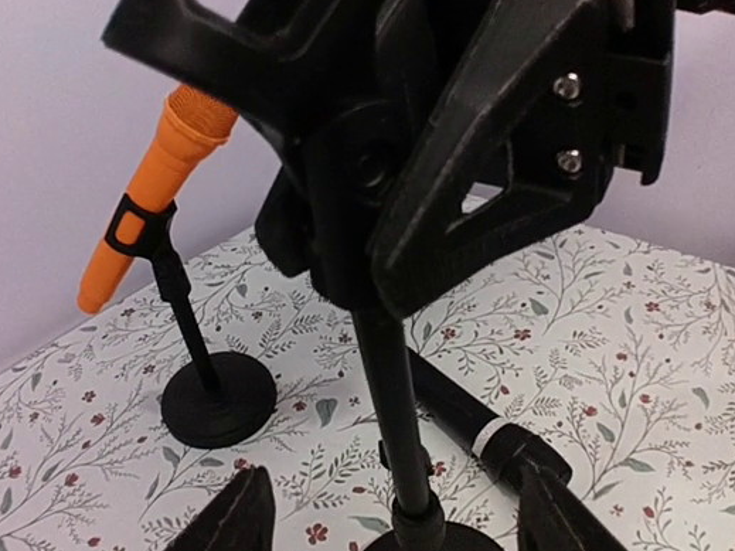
Can you tell if the point at (482, 281) is closer to the camera than the point at (210, 405)? Yes or no?

No.

Can you tell if the point at (152, 546) is closer to the camera than the point at (309, 230)? Yes or no?

No.

Can you tell if the point at (184, 149) is closer to the camera than the point at (707, 204)? Yes or no?

Yes.

